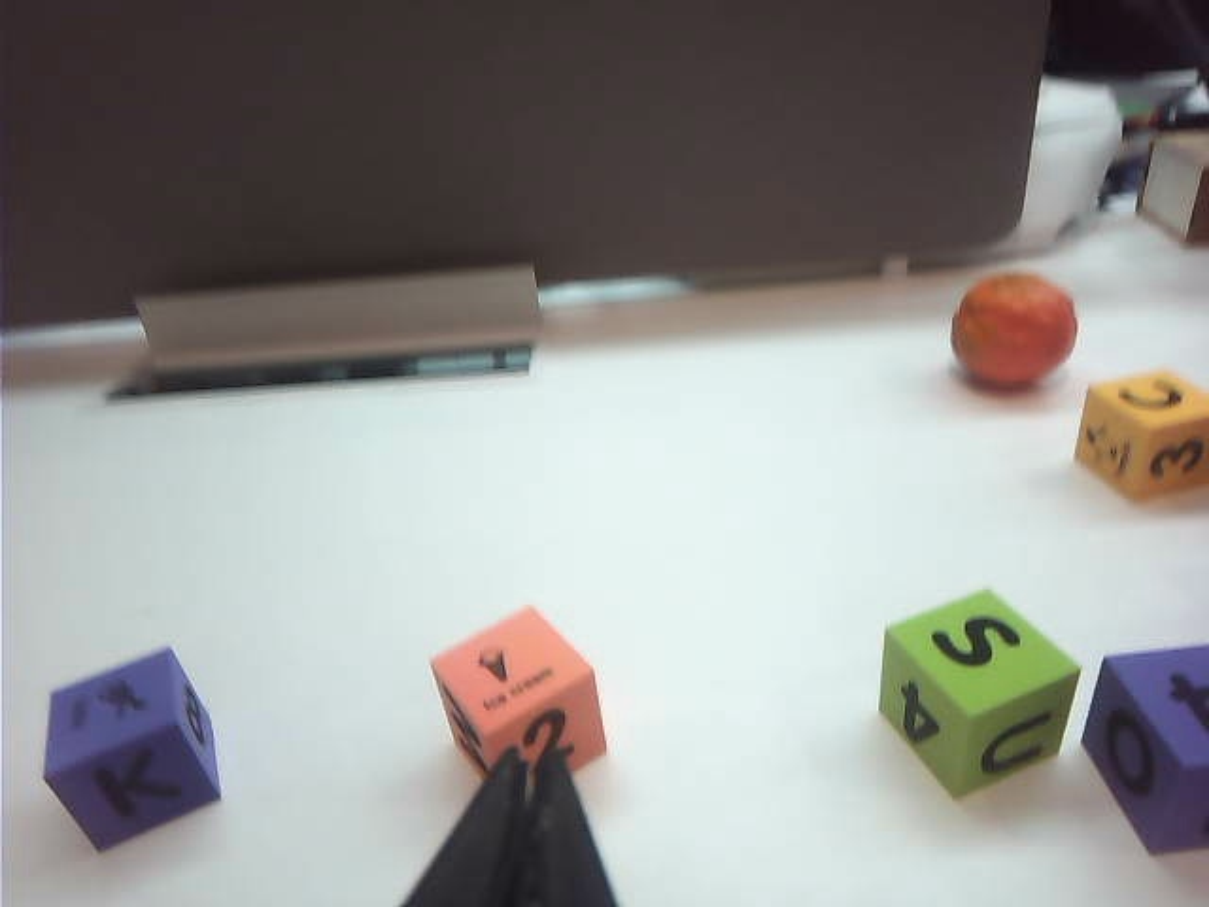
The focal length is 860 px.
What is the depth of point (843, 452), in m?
0.546
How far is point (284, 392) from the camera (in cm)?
70.8
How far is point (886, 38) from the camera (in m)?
0.653
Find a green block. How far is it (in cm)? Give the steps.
Pixel: (975, 688)
Edges: (893, 725), (1060, 650)
Size in the image = sqrt((1060 - 893)^2 + (725 - 650)^2) = 183 px
Actual size ≈ 7.3 cm
Distance from the camera = focal length * actual size / size in the image = 860 * 7.3 / 183 = 34.3 cm
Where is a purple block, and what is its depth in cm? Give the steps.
Pixel: (133, 760)
Edges: (95, 675), (160, 822)
Size in the image = sqrt((160 - 95)^2 + (822 - 675)^2) = 161 px
Actual size ≈ 6.8 cm
Distance from the camera = focal length * actual size / size in the image = 860 * 6.8 / 161 = 36.3 cm
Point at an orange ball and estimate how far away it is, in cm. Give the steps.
Pixel: (1013, 322)
Edges: (1013, 273), (1013, 386)
Size in the image = 386 - 273 = 113 px
Actual size ≈ 7.4 cm
Distance from the camera = focal length * actual size / size in the image = 860 * 7.4 / 113 = 56.3 cm
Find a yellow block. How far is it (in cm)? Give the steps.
Pixel: (1143, 429)
Edges: (1141, 375), (1141, 497)
Size in the image = 497 - 375 = 122 px
Actual size ≈ 7.0 cm
Distance from the camera = focal length * actual size / size in the image = 860 * 7.0 / 122 = 49.3 cm
